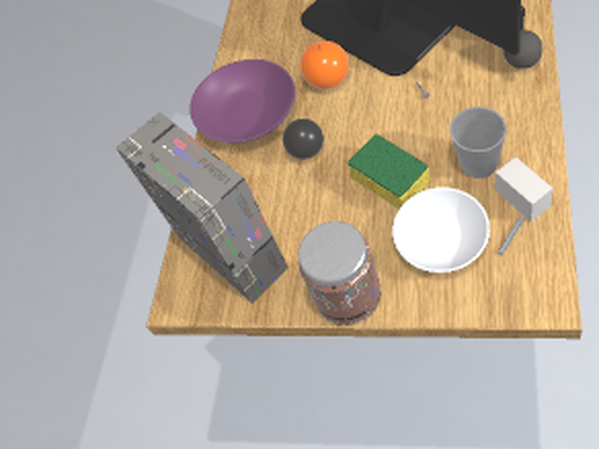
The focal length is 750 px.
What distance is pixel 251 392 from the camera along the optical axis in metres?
1.746

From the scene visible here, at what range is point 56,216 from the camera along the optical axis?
2.119 m

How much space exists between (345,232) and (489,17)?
36.0 cm

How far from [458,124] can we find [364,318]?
0.276 meters

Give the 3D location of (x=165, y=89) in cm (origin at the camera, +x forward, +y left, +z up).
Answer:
(227.9, 39.5, 40.4)

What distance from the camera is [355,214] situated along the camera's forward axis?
99.6cm

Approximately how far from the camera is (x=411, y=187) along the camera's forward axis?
3.149ft

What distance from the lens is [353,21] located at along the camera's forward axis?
116.2 centimetres

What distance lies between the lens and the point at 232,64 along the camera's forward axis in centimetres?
113.5

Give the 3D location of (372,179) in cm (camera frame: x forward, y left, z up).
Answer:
(97.2, -9.5, 5.8)

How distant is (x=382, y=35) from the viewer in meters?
1.134

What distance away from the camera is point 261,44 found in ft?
3.910

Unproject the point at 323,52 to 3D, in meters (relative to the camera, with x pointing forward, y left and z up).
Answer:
(1.066, -0.033, 0.246)

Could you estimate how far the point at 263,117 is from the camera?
1.108 meters
